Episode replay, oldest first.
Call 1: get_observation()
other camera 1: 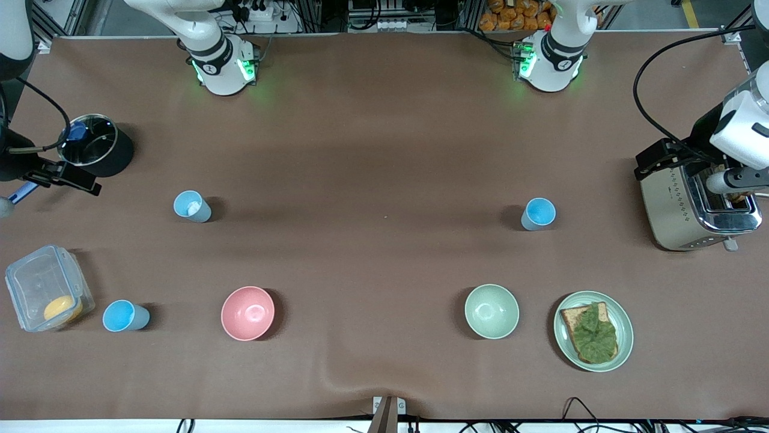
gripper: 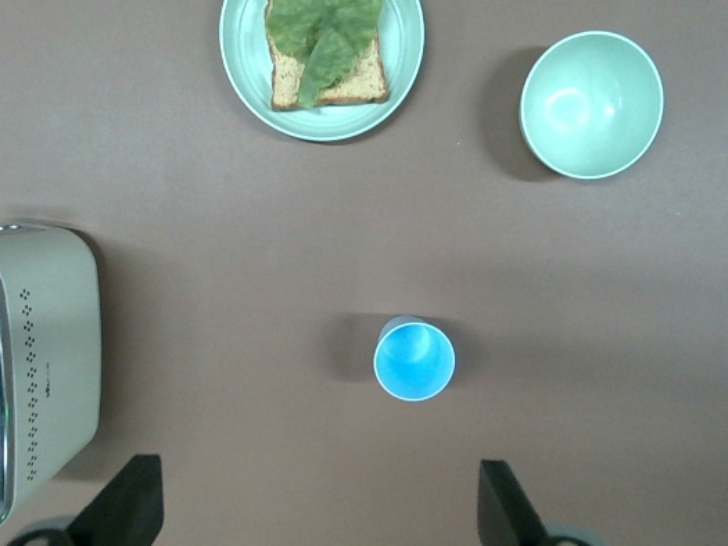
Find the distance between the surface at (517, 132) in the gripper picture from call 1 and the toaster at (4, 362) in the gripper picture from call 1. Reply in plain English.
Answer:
The real-world distance between the surface at (517, 132) in the gripper picture from call 1 and the toaster at (4, 362) in the gripper picture from call 1 is approximately 513 mm.
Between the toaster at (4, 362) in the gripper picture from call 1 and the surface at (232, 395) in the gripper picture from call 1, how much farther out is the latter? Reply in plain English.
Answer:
With the toaster at (4, 362) in the gripper picture from call 1 set to zero depth, the surface at (232, 395) in the gripper picture from call 1 sits at 191 mm.
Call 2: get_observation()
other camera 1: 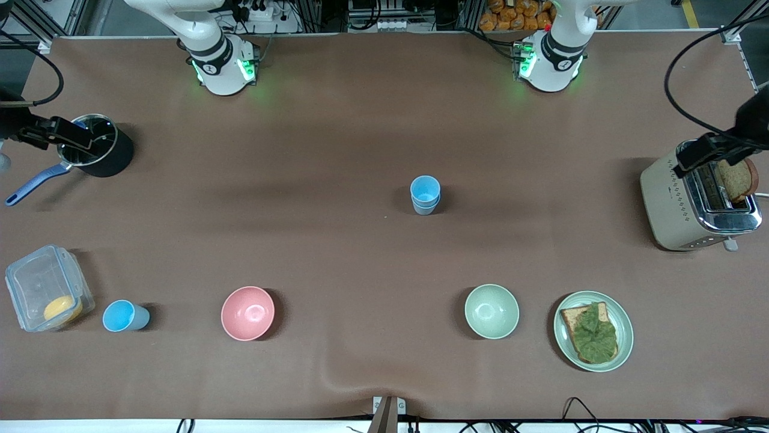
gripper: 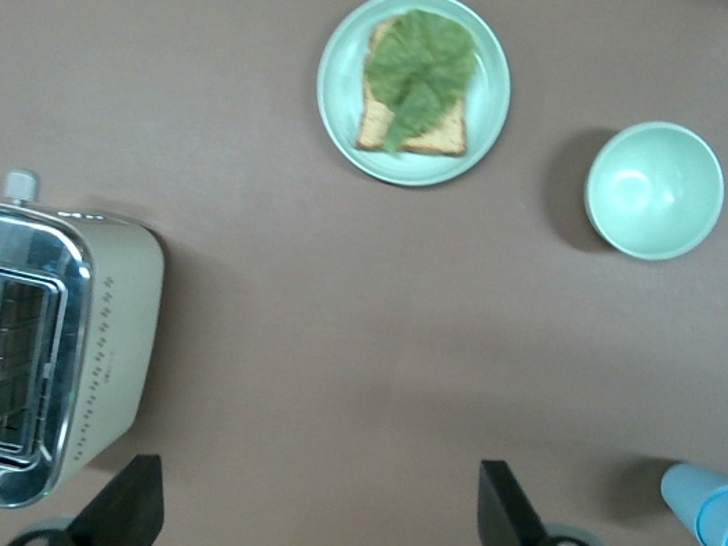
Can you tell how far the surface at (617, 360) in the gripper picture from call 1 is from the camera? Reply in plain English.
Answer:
Seen from the camera, the surface at (617, 360) in the gripper picture from call 1 lies at a depth of 599 mm.
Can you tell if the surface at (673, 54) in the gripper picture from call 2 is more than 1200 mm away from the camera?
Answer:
No
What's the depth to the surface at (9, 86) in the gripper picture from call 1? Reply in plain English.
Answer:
The distance from the camera to the surface at (9, 86) in the gripper picture from call 1 is 547 mm.
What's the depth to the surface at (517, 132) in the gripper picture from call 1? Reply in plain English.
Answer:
The camera is separated from the surface at (517, 132) in the gripper picture from call 1 by 565 mm.
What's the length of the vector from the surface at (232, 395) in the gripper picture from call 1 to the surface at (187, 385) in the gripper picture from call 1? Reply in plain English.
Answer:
The distance separating the surface at (232, 395) in the gripper picture from call 1 and the surface at (187, 385) in the gripper picture from call 1 is roughly 50 mm.
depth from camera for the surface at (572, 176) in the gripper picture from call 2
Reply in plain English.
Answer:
The surface at (572, 176) in the gripper picture from call 2 appears at a camera distance of 595 mm.
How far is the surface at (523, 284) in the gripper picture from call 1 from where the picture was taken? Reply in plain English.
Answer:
Measured from the camera, the surface at (523, 284) in the gripper picture from call 1 is 586 mm away.
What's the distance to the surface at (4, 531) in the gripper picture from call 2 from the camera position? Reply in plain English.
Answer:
The z-distance from the camera to the surface at (4, 531) in the gripper picture from call 2 is 618 mm.
